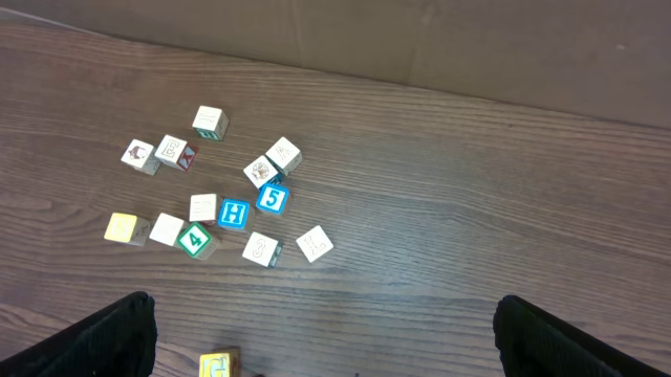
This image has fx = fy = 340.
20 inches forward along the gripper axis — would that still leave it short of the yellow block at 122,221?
No.
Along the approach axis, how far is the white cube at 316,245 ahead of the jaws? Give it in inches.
9.2
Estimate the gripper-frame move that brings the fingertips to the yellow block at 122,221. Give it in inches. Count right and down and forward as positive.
-9.4, 4.8, 10.1
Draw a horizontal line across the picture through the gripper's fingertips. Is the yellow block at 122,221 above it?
Yes.
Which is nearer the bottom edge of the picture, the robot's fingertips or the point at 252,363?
The point at 252,363.
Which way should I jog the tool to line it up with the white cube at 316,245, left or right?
left
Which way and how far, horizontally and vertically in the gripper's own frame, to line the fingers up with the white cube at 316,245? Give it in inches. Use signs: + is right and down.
-0.7, 5.4
